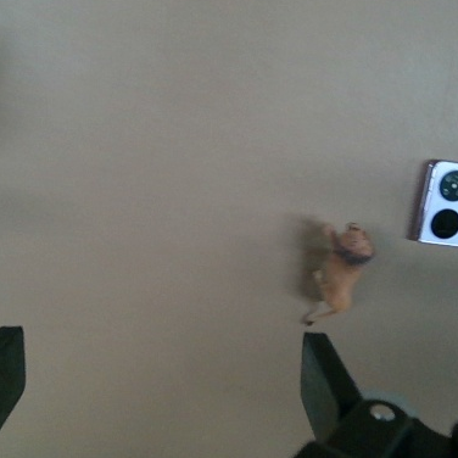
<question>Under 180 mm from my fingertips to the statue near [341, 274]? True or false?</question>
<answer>False.</answer>
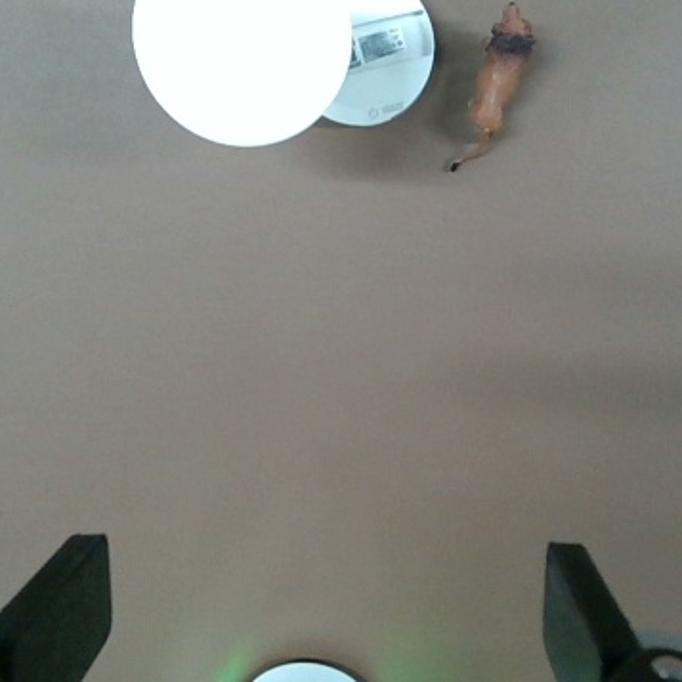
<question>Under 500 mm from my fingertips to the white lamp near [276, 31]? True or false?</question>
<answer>True.</answer>
